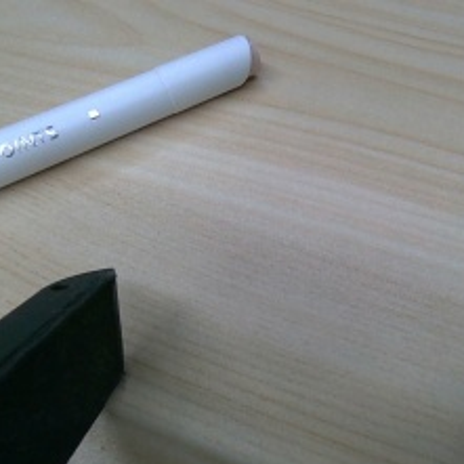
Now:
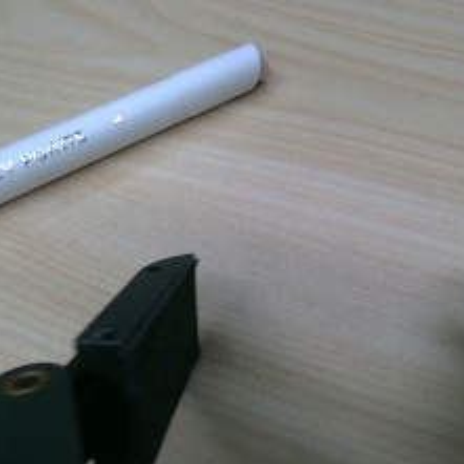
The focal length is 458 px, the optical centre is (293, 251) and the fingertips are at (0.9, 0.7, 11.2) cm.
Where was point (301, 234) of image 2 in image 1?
[286, 244]
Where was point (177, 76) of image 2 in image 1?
[160, 69]
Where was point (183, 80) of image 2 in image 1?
[167, 74]
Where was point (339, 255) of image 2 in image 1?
[326, 268]
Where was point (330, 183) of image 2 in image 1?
[322, 189]
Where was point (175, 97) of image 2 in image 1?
[157, 91]
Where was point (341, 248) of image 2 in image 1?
[329, 261]
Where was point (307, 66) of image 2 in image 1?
[304, 61]
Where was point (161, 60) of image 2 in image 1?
[148, 51]
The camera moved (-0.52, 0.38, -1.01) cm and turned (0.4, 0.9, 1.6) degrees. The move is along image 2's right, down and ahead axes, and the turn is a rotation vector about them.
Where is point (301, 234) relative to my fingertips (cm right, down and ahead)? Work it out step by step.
In image 1: (286, 244)
Lens distortion: small
Corrected for the turn = (286, 244) rotated by (-0.4, -0.9, -1.6) degrees = (279, 247)
Shift in x = 279 - 301 = -22 px
Pixels from centre = 279 - 293 = -14 px
Depth = (focal length · move right - pixels from centre · move ahead) / shift = (458 · (-0.52) - (-14) · (-1.01)) / (-22) = (-238.16 - 14.14) / (-22) = -252.3 / (-22) = 11.5 cm
Right of the camera = (x - centre x) · depth / focal length = (301 - 293) · 11.5 / 458 = 0.2 cm
Down from the camera = (y - centre y) · depth / focal length = (234 - 251) · 11.5 / 458 = -0.4 cm
From the fingertips = (right, down, depth) - fingertips = (0.2, -0.4, 11.5) - (0.9, 0.7, 11.2) = (-0.7, -1.1, 0.3) cm
Between the fingers? maybe
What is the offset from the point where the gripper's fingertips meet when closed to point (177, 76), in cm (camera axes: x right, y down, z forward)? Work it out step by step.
In image 1: (160, 69)
Lens distortion: small
Corrected for the turn = (160, 69) rotated by (-0.4, -0.9, -1.6) degrees = (148, 76)
Shift in x = 148 - 177 = -29 px
Pixels from centre = 148 - 293 = -145 px
Depth = (focal length · move right - pixels from centre · move ahead) / shift = (458 · (-0.52) - (-145) · (-1.01)) / (-29) = (-238.16 - 146.45) / (-29) = -384.61 / (-29) = 13.3 cm
Right of the camera = (x - centre x) · depth / focal length = (177 - 293) · 13.3 / 458 = -3.4 cm
Down from the camera = (y - centre y) · depth / focal length = (76 - 251) · 13.3 / 458 = -5.1 cm
From the fingertips = (right, down, depth) - fingertips = (-3.4, -5.1, 13.3) - (0.9, 0.7, 11.2) = (-4.3, -5.8, 2.1) cm
Between the fingers? no
